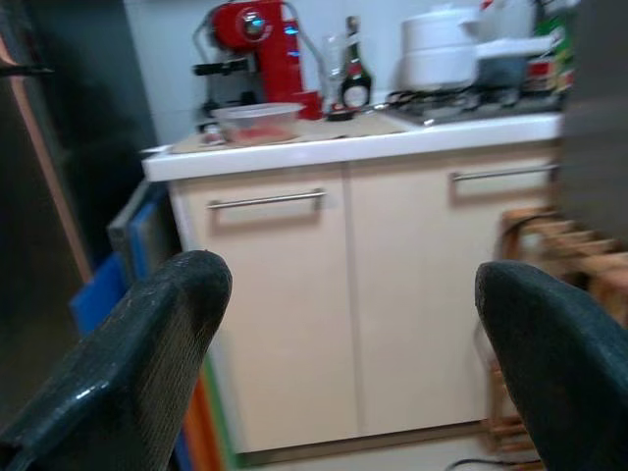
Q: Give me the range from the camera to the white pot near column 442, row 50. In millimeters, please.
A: 934 millimeters.
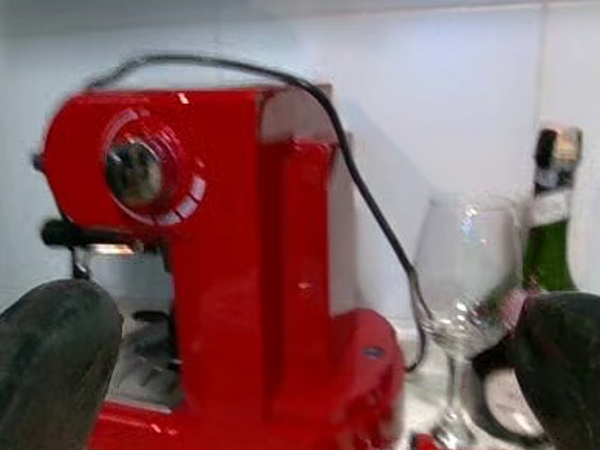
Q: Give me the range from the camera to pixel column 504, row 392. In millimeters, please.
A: 459 millimeters.
